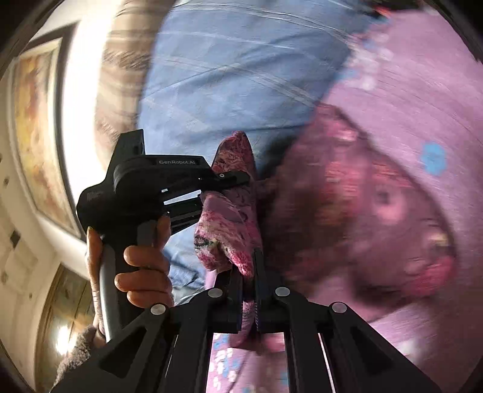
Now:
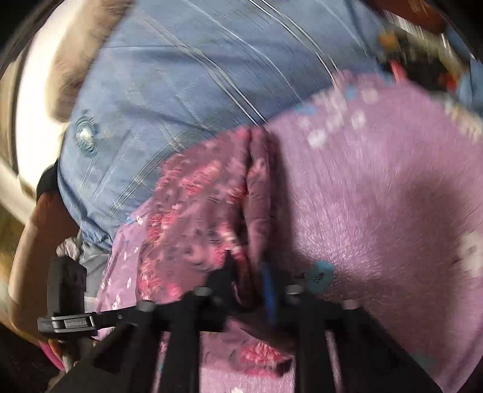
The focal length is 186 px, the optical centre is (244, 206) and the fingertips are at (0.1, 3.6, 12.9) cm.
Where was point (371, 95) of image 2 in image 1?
[383, 37]
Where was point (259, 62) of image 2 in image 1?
[290, 54]
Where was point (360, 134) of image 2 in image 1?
[395, 60]
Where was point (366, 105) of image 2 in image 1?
[385, 44]
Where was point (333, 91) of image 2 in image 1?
[356, 52]
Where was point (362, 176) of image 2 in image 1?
[413, 79]
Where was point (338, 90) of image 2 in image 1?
[358, 49]
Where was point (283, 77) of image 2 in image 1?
[315, 58]
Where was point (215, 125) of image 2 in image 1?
[279, 121]
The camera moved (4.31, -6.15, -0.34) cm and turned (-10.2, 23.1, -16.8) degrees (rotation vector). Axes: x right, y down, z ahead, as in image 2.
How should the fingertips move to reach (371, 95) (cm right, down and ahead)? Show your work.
Same point in image 1: (383, 37)
Lens distortion: too large to triangulate
Depth by eye ≈ 15.2 cm
Right of the camera ≈ 15.0 cm
Down from the camera ≈ -13.1 cm
From the fingertips = (right, down, depth) - fingertips = (15.0, -13.1, 15.2) - (0.1, 3.6, 12.9) = (14.9, -16.7, 2.3) cm
Between the fingers? no
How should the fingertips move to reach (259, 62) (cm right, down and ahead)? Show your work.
Same point in image 1: (290, 54)
Lens distortion: too large to triangulate
Depth by eye ≈ 21.3 cm
Right of the camera ≈ 2.1 cm
Down from the camera ≈ -21.0 cm
From the fingertips = (right, down, depth) - fingertips = (2.1, -21.0, 21.3) - (0.1, 3.6, 12.9) = (2.0, -24.6, 8.4) cm
Between the fingers? no
